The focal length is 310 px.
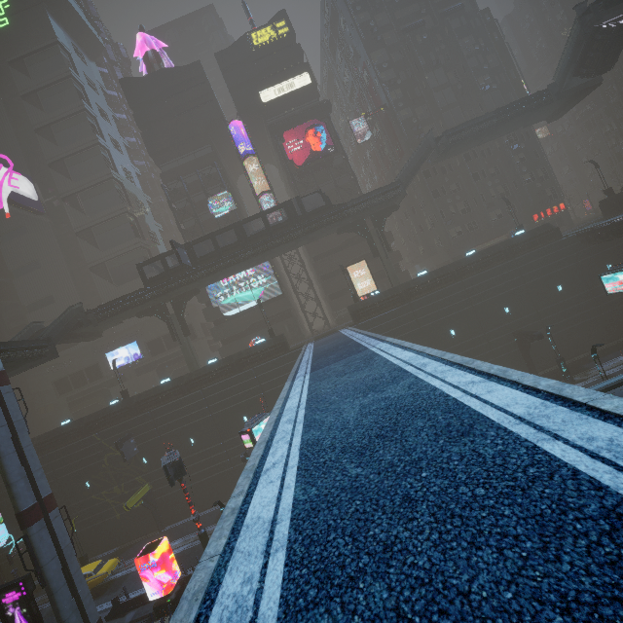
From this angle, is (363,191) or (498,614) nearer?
(498,614)

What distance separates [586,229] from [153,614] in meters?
46.9

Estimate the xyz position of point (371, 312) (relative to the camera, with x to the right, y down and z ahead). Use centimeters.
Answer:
(646, 16, 3359)

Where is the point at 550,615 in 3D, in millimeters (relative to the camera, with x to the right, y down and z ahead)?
(1352, 1720, 1762)

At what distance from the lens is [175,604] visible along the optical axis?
1933 centimetres

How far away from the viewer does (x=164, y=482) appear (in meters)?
33.0

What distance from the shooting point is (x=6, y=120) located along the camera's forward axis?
4994cm

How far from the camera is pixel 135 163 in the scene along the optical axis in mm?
71500

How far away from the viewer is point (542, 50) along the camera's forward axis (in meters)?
67.3

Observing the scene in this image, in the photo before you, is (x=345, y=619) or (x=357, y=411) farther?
(x=357, y=411)

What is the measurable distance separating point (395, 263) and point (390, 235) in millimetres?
4098

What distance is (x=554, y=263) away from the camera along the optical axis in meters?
32.8

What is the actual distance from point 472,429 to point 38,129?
7218cm

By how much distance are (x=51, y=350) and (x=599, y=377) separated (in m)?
47.8

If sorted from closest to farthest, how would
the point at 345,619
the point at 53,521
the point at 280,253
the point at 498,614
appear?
the point at 498,614
the point at 345,619
the point at 53,521
the point at 280,253

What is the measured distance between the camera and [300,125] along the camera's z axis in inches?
1684

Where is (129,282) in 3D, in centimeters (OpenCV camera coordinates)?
(-2856, -452, 4900)

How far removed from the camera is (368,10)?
43.8 m

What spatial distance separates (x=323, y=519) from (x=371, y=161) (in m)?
63.8

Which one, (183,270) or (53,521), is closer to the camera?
(53,521)

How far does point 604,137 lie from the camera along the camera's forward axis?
63.5 meters

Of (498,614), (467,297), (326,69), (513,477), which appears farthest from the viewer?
(326,69)

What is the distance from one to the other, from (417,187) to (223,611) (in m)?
50.3
